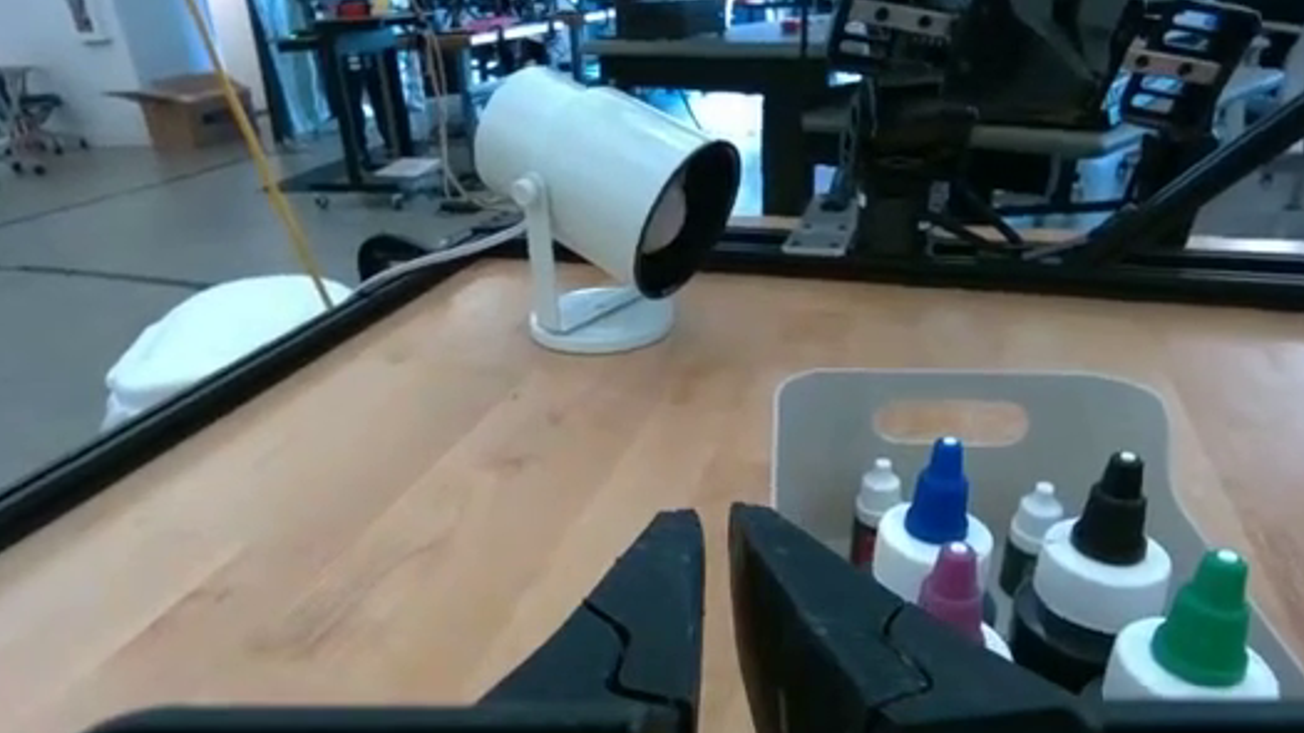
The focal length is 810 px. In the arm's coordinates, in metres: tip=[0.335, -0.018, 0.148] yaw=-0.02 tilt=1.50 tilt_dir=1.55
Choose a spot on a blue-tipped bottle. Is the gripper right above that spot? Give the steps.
Blue-tipped bottle: pixel (932, 523)
Spot straight below the gripper: below the image
Gap right in the image: about 0.064 m
Gap up in the image: about 0.077 m
Image right, in the arm's axes = (cos(yaw), sin(yaw)) = (cos(-0.02), sin(-0.02)) = (1.000, -0.020)
Image up, in the arm's axes = (-sin(yaw), cos(yaw)) = (0.020, 1.000)
Move = gap right * image right + gap up * image up = 0.064 * (1.000, -0.020) + 0.077 * (0.020, 1.000) = (0.066, 0.076) m
Target = tip + move = (0.335, -0.018) + (0.066, 0.076) = (0.401, 0.058) m
Distance to move = sqrt(0.066^2 + 0.076^2) = 0.101 m
Lined up (within 0.02 m)? 0.101 >= 0.02, so no
